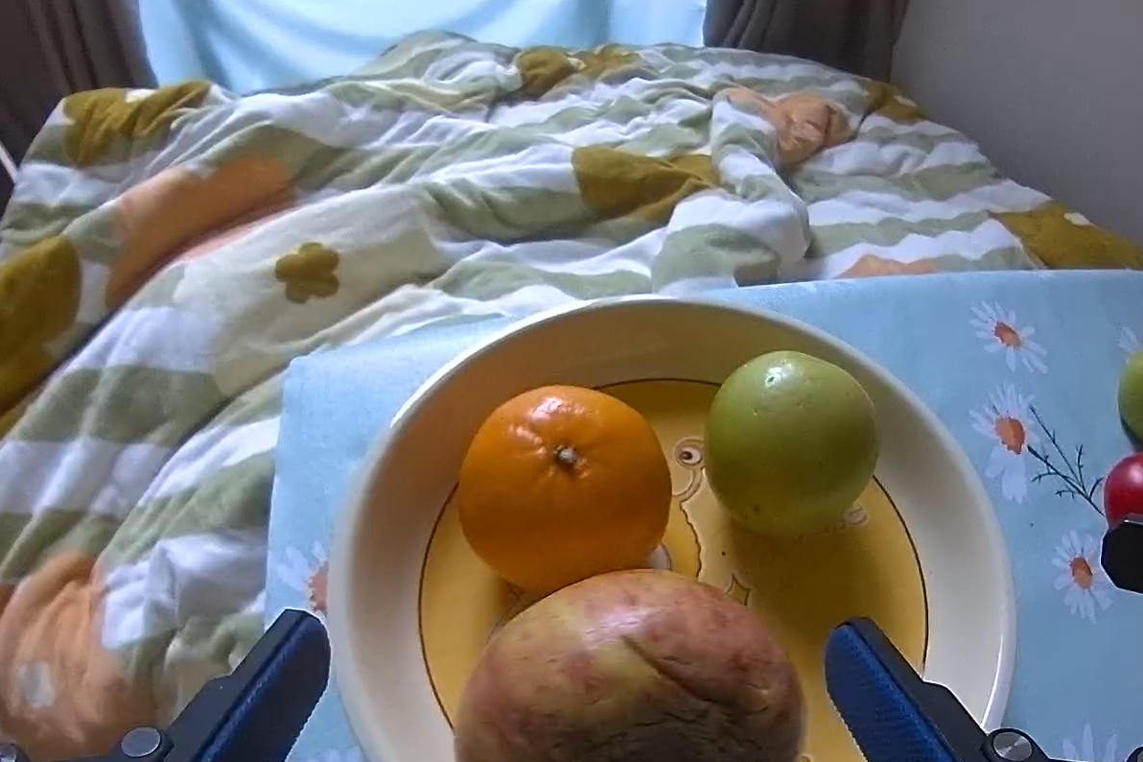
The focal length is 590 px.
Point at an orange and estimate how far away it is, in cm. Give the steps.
Position in the image: (565, 473)
Endpoints: (458, 514), (663, 455)
Size in the image = sqrt((663 - 458)**2 + (514 - 455)**2) = 213 px
Actual size ~ 5.6 cm
Depth = focal length * actual size / size in the image = 590 * 5.6 / 213 = 15.5 cm
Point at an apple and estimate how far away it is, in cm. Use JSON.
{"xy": [629, 725], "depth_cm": 8.6}
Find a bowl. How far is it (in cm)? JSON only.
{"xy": [917, 556], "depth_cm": 17.6}
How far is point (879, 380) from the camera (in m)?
0.19
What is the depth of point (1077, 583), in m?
0.17
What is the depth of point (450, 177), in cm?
59.9
